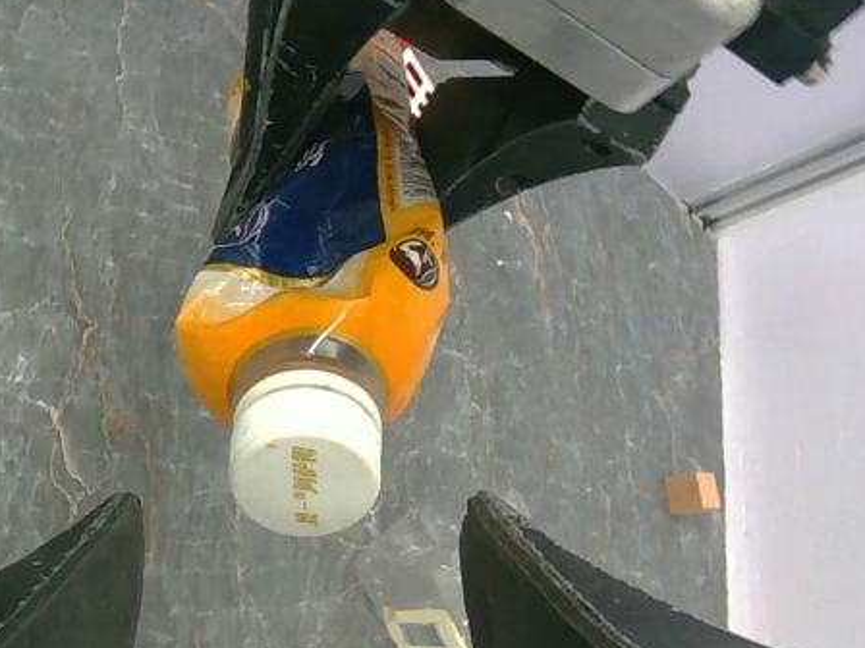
Prompt: If the gripper moves 0.02 metres in the direction it points, is it still short of the bottle at pixel [317, 297], or not? True or false?
Response: True

Prompt: Please report the left/right offset of the bottle at pixel [317, 297] from the gripper.
Response: 0.003 metres to the right

Prompt: What's the forward offset of the white cap from the fingertips along the tool axis?
Response: 0.012 metres

